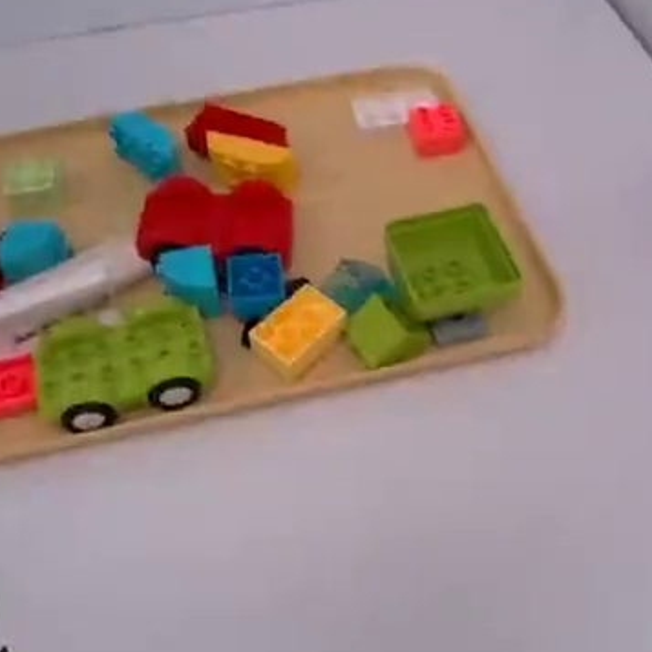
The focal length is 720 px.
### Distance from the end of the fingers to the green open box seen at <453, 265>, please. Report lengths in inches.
About 13.8 in.

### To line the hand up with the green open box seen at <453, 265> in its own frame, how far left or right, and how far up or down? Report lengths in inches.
Right 3.0 in and down 3.0 in.

